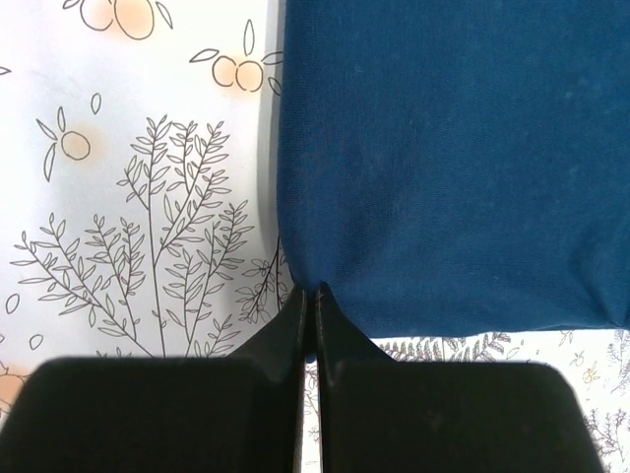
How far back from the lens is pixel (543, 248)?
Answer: 0.164 m, roughly.
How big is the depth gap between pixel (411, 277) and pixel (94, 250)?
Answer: 0.028 m farther.
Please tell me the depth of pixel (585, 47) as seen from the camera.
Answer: Roughly 0.140 m from the viewpoint.
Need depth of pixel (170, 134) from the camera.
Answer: Maybe 0.125 m.
